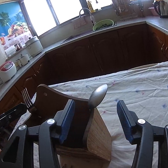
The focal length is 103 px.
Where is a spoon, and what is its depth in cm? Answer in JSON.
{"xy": [98, 96], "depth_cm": 11.8}
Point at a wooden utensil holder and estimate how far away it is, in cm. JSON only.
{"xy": [76, 121], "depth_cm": 15.0}
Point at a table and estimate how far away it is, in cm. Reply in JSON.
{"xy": [159, 102], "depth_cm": 23.5}
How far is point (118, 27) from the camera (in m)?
1.043
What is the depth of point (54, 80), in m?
1.506
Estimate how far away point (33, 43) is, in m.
1.391
